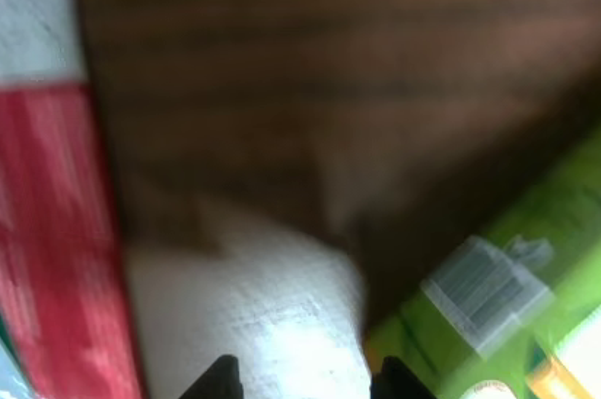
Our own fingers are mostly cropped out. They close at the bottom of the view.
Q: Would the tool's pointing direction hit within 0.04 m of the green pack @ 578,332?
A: no
